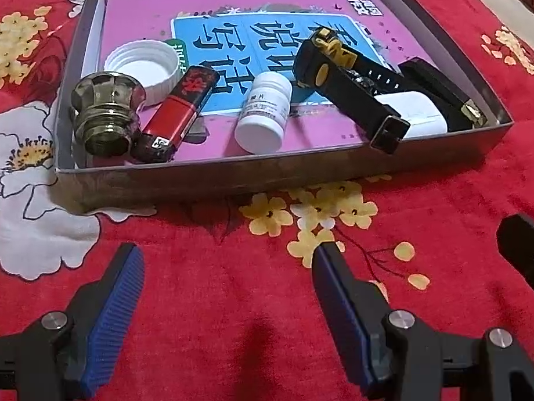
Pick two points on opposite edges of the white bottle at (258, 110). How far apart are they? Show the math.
Actual span: about 2.6 cm
Endpoints: (243, 105), (286, 121)
Apparent span = sqrt((286 - 243)^2 + (121 - 105)^2) = 46 px
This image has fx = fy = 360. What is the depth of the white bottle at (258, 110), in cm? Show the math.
Depth = focal length * actual span / apparent span = 360 * 2.6 / 46 = 20.3 cm
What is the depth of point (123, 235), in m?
0.170
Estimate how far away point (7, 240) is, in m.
0.144
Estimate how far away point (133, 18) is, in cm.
28.0
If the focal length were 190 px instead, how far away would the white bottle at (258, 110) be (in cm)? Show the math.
Depth = focal length * actual span / apparent span = 190 * 2.6 / 46 = 10.7 cm
